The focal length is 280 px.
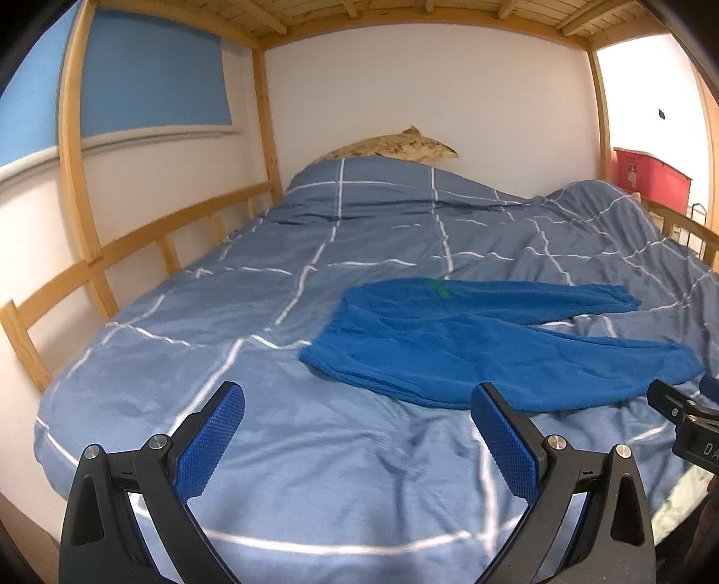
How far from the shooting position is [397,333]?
39.6 centimetres

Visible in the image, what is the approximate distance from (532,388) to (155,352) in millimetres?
564

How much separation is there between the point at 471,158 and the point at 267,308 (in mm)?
1223

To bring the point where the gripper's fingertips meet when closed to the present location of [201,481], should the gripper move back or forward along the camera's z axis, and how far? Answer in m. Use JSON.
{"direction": "back", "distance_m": 0.066}

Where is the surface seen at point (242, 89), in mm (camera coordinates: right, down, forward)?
(-615, -1172, 1059)

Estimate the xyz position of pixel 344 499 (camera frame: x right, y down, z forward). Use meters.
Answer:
(-0.009, 0.152, 0.178)

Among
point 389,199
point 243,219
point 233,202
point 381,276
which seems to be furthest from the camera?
point 243,219

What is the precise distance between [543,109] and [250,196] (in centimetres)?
157.5

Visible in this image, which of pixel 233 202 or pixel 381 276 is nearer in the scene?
pixel 381 276

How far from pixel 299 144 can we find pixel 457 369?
4.692 ft

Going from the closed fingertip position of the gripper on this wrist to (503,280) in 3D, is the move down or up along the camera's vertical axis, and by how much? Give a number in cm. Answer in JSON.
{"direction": "up", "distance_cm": 8.8}

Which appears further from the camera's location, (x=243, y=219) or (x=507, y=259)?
(x=243, y=219)

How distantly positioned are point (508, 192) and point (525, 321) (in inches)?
43.78

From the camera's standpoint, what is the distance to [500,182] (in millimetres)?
1169

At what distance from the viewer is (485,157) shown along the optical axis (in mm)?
1130

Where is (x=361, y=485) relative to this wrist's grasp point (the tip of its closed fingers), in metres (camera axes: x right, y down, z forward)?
(0.005, 0.112, 0.061)

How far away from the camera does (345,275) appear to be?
23.46 inches

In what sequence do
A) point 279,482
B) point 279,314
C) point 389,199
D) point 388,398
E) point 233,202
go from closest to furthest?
point 279,482, point 388,398, point 279,314, point 389,199, point 233,202

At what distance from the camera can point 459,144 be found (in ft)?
3.718

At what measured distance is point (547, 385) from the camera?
26.6 cm

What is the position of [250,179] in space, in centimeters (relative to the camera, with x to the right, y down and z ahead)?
(-56.8, -67.9, 130.2)

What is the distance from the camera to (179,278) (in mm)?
663

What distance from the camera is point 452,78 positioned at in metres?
0.963

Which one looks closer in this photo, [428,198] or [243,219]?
[428,198]

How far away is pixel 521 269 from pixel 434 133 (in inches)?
38.09

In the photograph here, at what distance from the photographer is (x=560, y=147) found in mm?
983

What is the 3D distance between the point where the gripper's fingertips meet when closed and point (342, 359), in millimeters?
211
